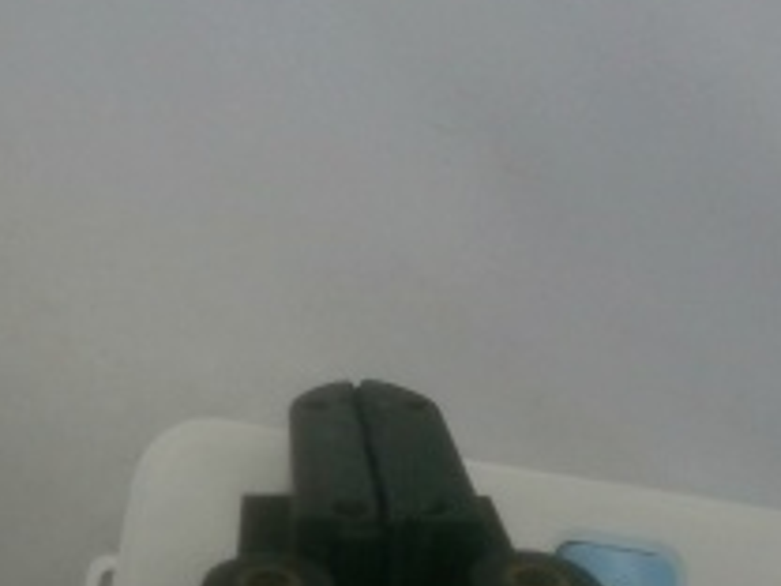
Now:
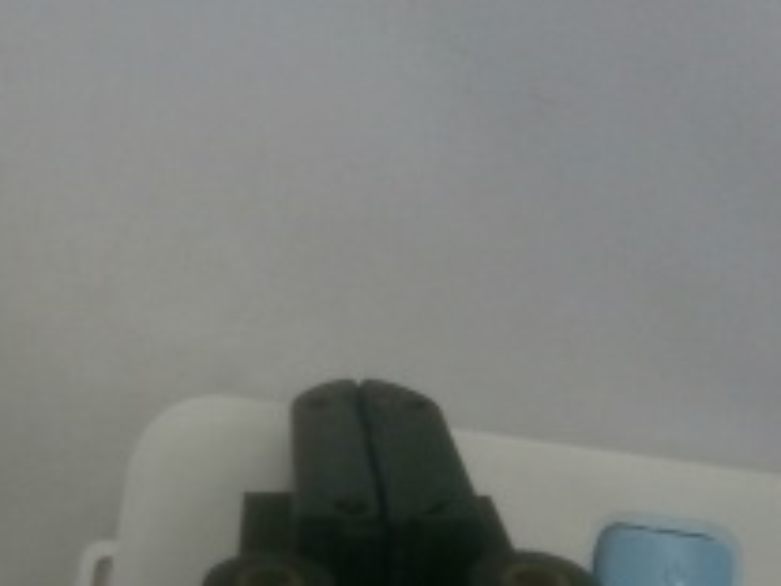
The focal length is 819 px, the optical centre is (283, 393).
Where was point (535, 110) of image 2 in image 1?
[508, 175]
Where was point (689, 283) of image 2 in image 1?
[650, 331]
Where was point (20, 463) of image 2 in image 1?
[34, 483]
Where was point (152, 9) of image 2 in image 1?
[167, 82]
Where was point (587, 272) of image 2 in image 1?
[556, 319]
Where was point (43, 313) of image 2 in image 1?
[60, 347]
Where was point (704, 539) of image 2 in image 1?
[650, 555]
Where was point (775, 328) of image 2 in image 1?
[730, 374]
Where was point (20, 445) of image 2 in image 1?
[35, 466]
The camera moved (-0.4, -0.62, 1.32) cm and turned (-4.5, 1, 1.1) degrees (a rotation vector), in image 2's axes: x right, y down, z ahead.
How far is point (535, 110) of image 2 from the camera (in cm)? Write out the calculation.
Same point in image 1: (508, 175)
Lens distortion: small
Without the rotation = (508, 175) rotated by (4.5, -1, -1.1) degrees = (493, 101)
Disparity in x = 493 - 535 = -42 px
Pixels from centre = 493 - 283 = 210 px
Depth = (focal length · move right - pixels from centre · move ahead) / disparity = (819 · (-0.4) - 210 · 1.32) / (-42) = (-327.6 - 277.2) / (-42) = -604.8 / (-42) = 14.4 cm
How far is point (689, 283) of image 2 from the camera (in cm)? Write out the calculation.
Same point in image 1: (650, 331)
Lens distortion: small
Without the rotation = (650, 331) rotated by (4.5, -1, -1.1) degrees = (634, 260)
Disparity in x = 634 - 689 = -55 px
Pixels from centre = 634 - 283 = 351 px
Depth = (focal length · move right - pixels from centre · move ahead) / disparity = (819 · (-0.4) - 351 · 1.32) / (-55) = (-327.6 - 463.32) / (-55) = -790.92 / (-55) = 14.4 cm
